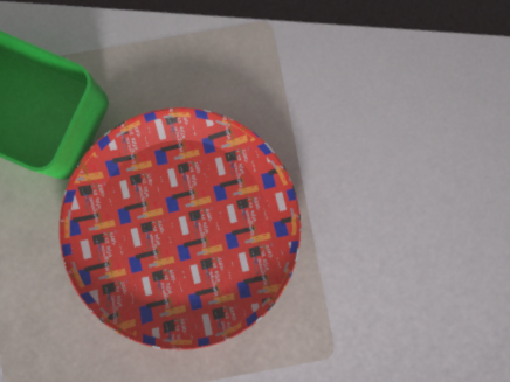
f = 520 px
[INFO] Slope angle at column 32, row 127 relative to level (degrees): 0
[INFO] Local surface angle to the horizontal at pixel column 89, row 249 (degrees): 32
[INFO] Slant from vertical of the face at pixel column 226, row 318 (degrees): 54
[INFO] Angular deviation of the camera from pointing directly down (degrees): 6
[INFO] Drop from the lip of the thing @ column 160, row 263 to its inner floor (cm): 3.0
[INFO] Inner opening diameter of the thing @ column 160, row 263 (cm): 25.9
